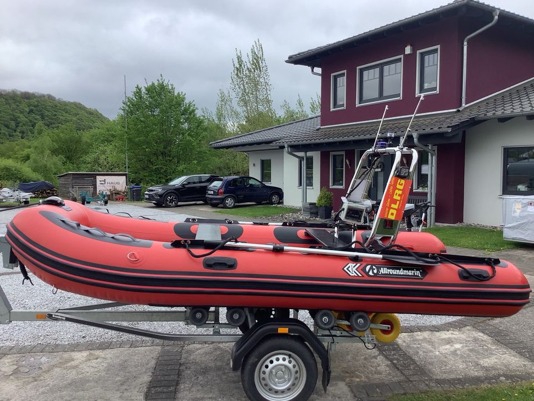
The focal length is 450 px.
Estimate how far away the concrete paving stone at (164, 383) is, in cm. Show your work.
Endpoints: (150, 383), (178, 383)
True size: about 24.2 cm
Size in pixels = 178 - 150 = 28 px
Depth = focal length * true size / size in pixels = 450 * 24.2 / 28 = 388.9 cm
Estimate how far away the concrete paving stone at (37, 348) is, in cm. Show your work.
Endpoints: (26, 348), (48, 347)
True size: about 21.6 cm
Size in pixels = sqrt((48 - 26)^2 + (348 - 347)^2) = 22 px
Depth = focal length * true size / size in pixels = 450 * 21.6 / 22 = 441.8 cm
